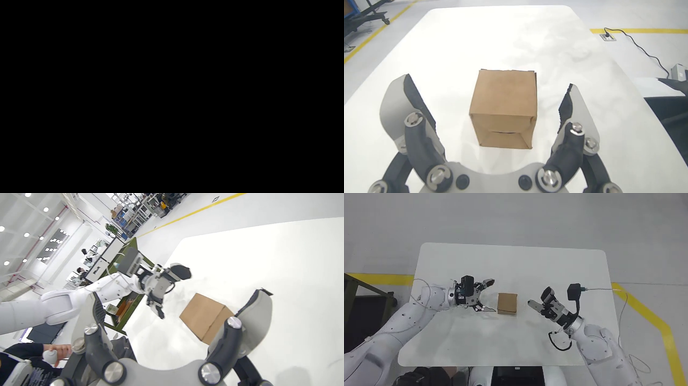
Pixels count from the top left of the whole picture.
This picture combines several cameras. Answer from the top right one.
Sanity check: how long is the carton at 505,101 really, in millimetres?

Approx. 111 mm

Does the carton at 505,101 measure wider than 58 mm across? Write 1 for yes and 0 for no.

1

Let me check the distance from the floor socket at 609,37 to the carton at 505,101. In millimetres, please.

Approx. 1768 mm

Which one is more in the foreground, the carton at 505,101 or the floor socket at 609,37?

The carton

